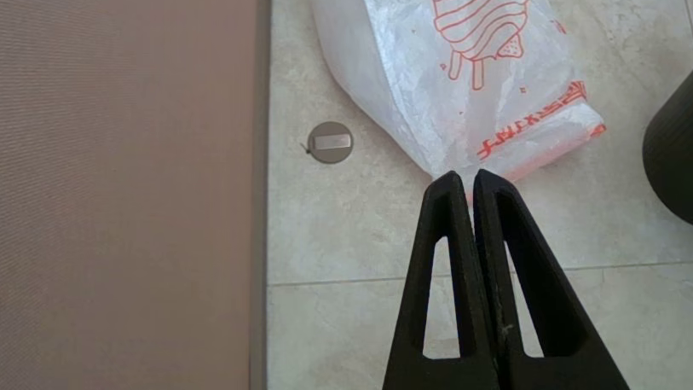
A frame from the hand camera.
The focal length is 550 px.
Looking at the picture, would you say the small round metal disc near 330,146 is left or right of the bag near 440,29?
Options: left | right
left
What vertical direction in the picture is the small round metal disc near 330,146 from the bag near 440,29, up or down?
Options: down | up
down
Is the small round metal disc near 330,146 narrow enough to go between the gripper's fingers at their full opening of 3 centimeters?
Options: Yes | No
No
